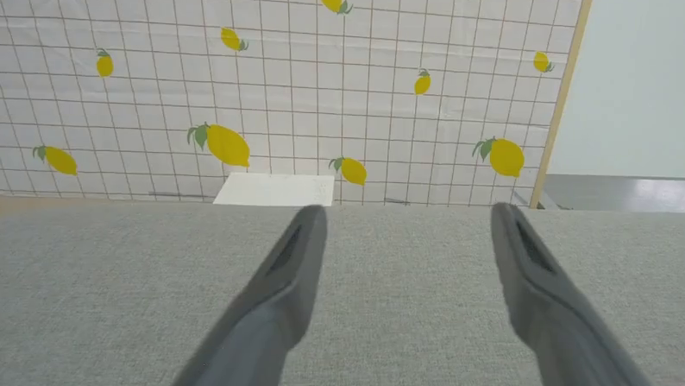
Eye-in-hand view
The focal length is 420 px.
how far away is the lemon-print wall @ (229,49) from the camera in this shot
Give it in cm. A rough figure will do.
It's about 81 cm away.
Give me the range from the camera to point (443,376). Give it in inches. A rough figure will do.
It's roughly 9 in from the lens.
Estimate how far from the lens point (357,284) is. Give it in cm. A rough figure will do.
Roughly 30 cm from the viewpoint.
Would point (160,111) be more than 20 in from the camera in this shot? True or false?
True.
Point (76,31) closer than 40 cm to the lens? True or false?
False.
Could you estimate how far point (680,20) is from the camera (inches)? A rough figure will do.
36 in.
